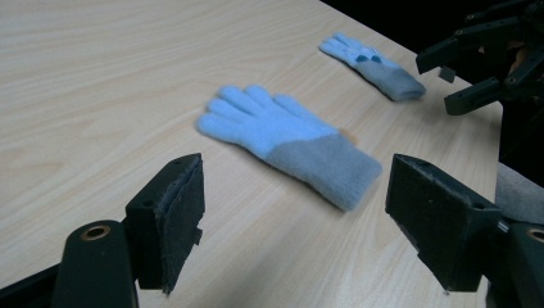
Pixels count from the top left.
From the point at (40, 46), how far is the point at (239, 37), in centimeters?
Approximately 17.6 centimeters

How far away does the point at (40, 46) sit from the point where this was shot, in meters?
Approximately 0.211 meters

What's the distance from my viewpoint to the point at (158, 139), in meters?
Approximately 0.182 meters

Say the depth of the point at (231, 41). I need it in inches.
Approximately 11.6 inches

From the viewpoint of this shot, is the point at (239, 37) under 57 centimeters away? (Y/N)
Y

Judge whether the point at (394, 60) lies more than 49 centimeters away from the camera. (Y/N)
N

